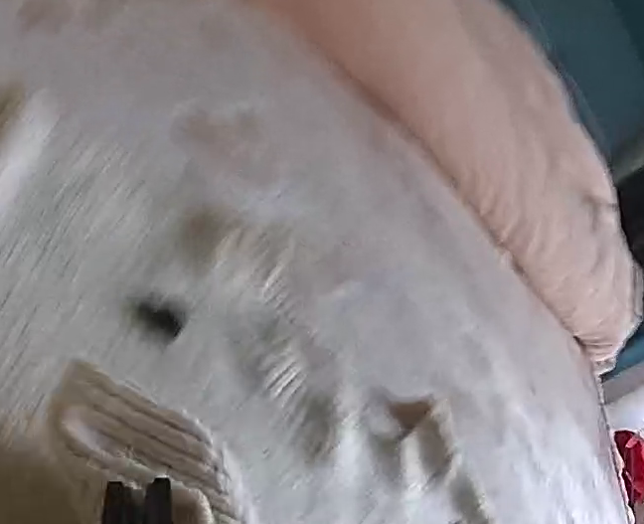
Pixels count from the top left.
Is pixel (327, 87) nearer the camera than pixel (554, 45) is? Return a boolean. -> true
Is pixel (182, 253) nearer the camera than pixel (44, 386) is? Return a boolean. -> false
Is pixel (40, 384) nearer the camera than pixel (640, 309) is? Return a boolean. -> true
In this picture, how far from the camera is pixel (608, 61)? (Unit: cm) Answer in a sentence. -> Pixel (608, 61) has a depth from the camera of 161.3 cm.
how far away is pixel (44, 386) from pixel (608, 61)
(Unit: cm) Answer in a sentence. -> The straight-line distance between pixel (608, 61) and pixel (44, 386) is 186.0 cm.
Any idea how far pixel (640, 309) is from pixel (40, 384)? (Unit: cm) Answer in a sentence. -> From pixel (640, 309) to pixel (40, 384) it is 162.9 cm.
